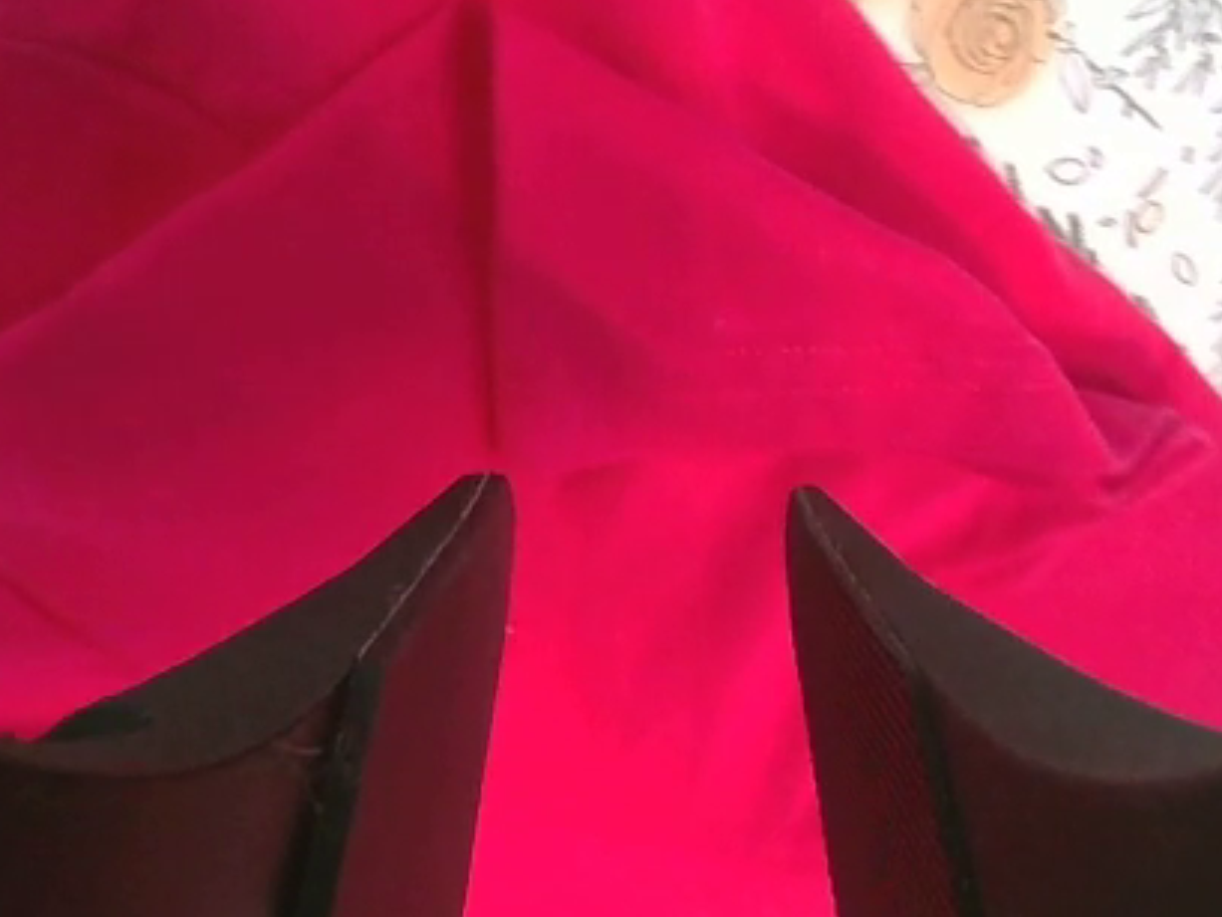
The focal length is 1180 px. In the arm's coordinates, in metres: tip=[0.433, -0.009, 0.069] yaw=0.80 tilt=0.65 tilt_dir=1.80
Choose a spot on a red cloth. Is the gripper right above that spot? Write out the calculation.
Red cloth: at (297, 103)
Spot straight below the gripper: (550, 409)
Offset right in the image ≈ -0.033 m
Offset up in the image ≈ 0.048 m
Image right, in the arm's axes = (cos(yaw), sin(yaw)) = (cos(0.80), sin(0.80)) = (0.697, 0.717)
Image up, in the arm's axes = (-sin(yaw), cos(yaw)) = (-0.717, 0.697)
Move = offset right * image right + offset up * image up = -0.033 * (0.697, 0.717) + 0.048 * (-0.717, 0.697) = (-0.057, 0.010) m
New position = tip + move = (0.433, -0.009) + (-0.057, 0.010) = (0.376, 0.001) m
Distance to move = sqrt((-0.057)^2 + 0.010^2) = 0.058 m
Lined up (within 0.02 m)? 0.058 >= 0.02, so no
